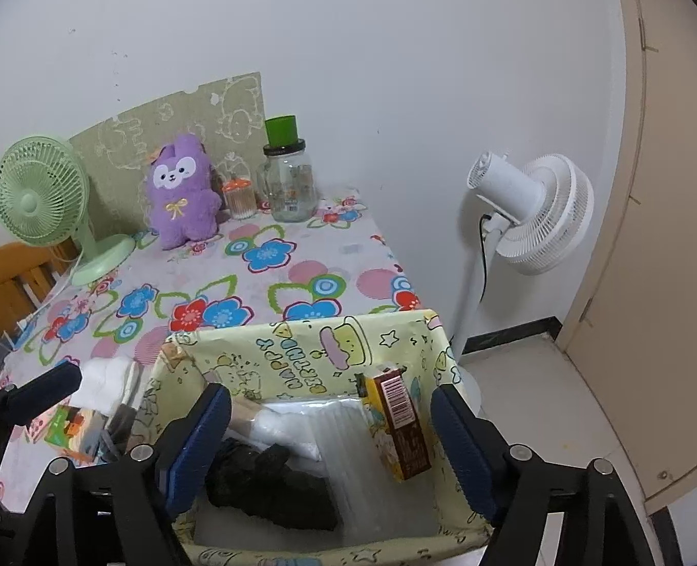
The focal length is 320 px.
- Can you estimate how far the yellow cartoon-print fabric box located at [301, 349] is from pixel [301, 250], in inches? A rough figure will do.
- Approximately 11 in.
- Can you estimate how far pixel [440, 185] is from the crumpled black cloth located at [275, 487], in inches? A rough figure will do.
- Approximately 28 in.
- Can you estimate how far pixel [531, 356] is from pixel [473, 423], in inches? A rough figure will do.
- Approximately 51 in.
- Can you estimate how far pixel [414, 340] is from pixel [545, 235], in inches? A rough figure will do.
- Approximately 18 in.
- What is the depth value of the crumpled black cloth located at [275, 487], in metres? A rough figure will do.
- Approximately 0.17 m.
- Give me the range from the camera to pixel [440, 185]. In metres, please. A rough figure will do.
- Approximately 0.71 m.
